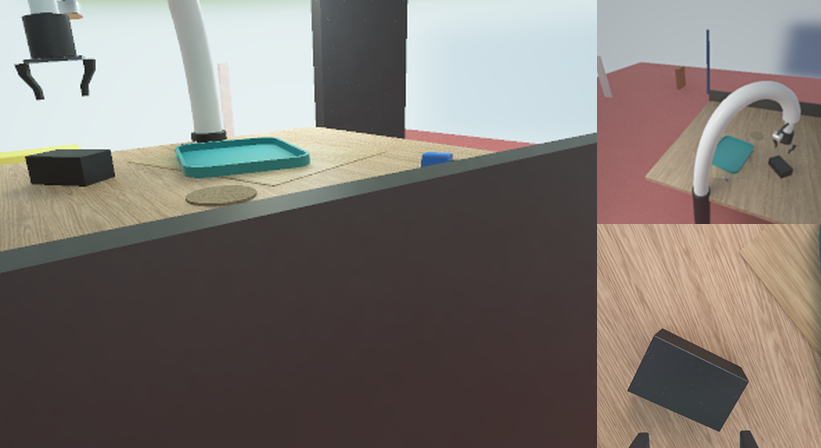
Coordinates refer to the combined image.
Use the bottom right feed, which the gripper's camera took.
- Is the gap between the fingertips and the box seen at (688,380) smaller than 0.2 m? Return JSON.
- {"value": true}
